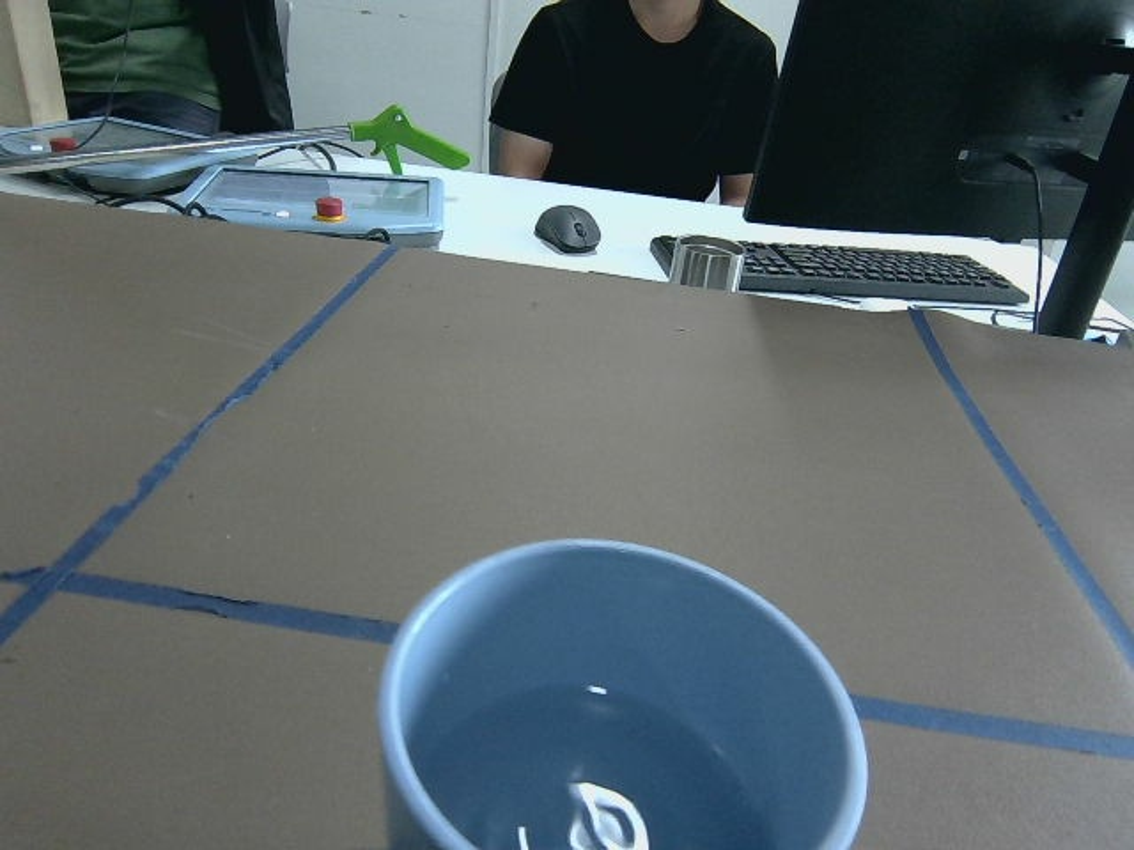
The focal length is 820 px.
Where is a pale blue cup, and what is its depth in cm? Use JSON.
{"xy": [589, 695], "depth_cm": 18.4}
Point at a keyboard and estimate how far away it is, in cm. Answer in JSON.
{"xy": [801, 270], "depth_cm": 96.0}
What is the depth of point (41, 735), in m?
0.234
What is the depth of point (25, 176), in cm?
98.5
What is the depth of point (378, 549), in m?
0.321
